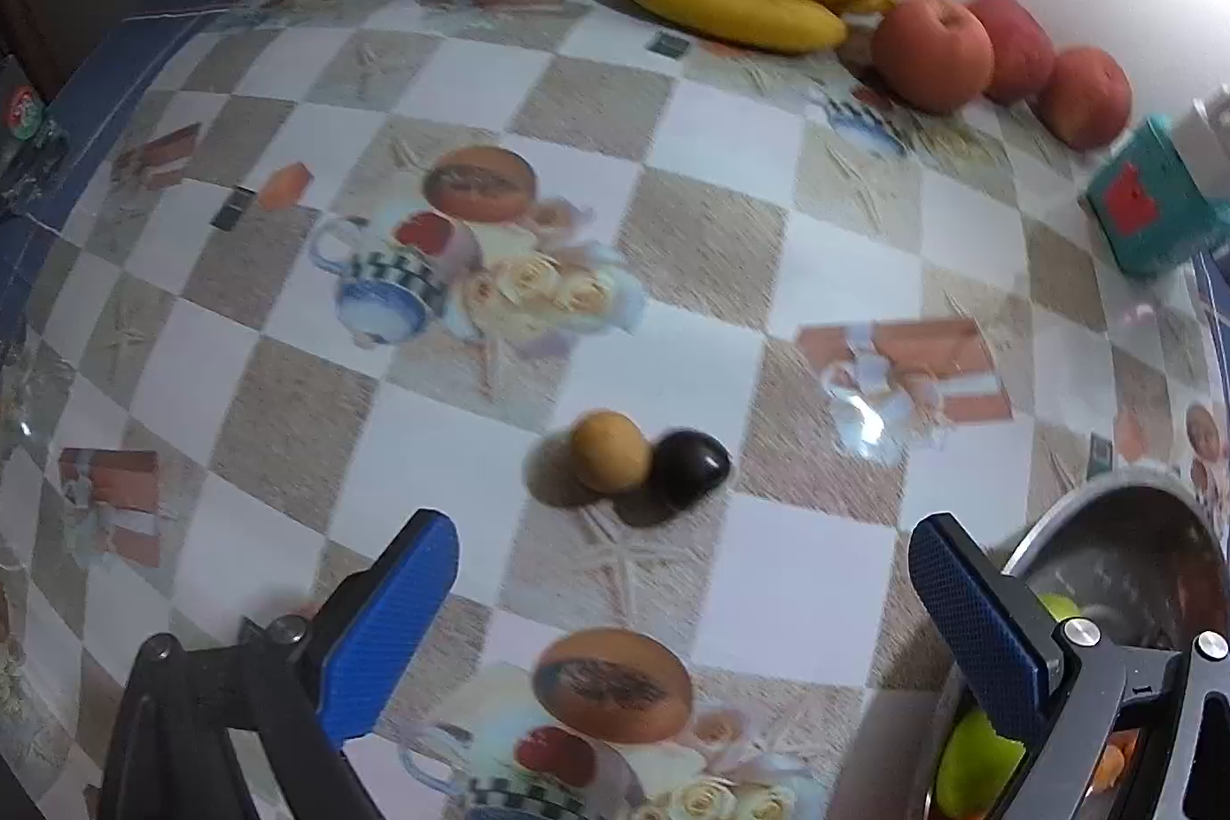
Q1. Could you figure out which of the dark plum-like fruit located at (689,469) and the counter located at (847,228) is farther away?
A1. counter

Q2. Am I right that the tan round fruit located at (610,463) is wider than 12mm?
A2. yes

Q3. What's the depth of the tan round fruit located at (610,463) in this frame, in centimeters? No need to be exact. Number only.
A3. 16

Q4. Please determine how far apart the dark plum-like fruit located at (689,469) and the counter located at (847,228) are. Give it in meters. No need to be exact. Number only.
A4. 0.13

